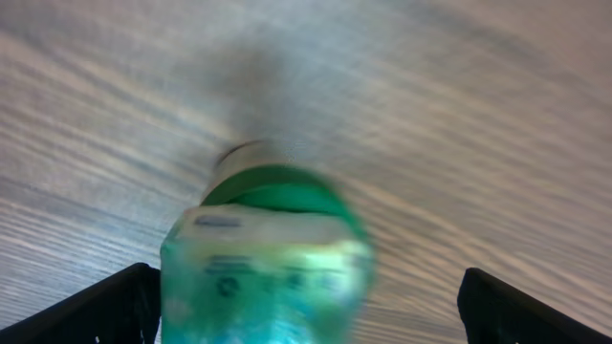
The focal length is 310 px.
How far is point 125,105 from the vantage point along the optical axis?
159mm

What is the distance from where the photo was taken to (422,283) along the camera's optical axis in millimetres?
219

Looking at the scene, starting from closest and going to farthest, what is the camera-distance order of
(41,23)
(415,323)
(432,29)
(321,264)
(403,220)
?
(321,264), (41,23), (432,29), (403,220), (415,323)

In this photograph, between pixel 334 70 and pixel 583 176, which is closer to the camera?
pixel 334 70

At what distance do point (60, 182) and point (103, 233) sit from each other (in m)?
0.04

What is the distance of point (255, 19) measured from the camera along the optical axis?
0.16m

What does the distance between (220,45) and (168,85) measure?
34mm

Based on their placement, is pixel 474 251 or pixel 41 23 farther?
pixel 474 251

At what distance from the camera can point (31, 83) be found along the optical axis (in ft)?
0.49

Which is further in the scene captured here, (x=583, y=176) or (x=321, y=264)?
(x=583, y=176)

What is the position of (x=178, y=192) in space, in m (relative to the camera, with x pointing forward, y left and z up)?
(0.174, 0.072, -0.011)

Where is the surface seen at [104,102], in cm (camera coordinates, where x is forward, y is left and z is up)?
(15.7, 10.3, 3.6)

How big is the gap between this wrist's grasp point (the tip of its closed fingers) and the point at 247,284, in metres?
0.03

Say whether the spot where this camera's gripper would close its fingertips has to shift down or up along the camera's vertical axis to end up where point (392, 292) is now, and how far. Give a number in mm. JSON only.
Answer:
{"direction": "down", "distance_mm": 50}

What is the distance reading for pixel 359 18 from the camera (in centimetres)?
16.8

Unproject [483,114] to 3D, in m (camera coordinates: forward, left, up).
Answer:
(0.194, -0.111, 0.037)

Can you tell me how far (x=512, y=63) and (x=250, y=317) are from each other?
20.7cm

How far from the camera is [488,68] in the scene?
0.19m

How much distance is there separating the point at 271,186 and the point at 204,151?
88 mm

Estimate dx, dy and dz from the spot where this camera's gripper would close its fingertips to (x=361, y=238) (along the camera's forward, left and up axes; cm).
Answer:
(10.6, -3.7, -0.9)

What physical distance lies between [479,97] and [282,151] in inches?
4.96

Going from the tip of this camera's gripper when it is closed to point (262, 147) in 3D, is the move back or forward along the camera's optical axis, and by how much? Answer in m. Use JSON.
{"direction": "forward", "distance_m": 0.081}

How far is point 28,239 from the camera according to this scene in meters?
0.17

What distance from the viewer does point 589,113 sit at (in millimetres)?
207

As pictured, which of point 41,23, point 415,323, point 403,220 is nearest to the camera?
point 41,23

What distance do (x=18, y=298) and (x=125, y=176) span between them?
9.6 cm

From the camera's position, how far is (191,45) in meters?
0.16
